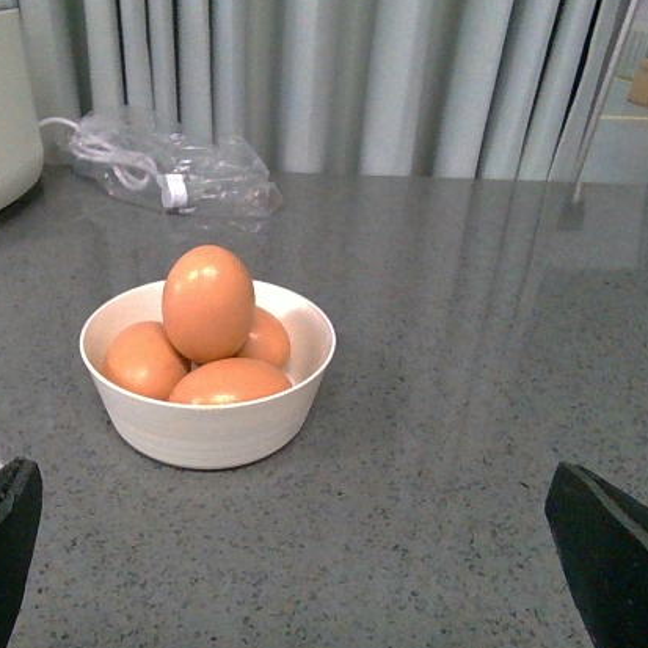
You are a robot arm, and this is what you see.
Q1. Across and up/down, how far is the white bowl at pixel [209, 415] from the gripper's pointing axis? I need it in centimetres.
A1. left 1.8 cm; down 8.0 cm

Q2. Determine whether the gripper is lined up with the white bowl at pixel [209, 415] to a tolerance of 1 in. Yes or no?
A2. no

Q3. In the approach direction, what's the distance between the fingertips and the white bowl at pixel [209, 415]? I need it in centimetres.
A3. 12.4 cm

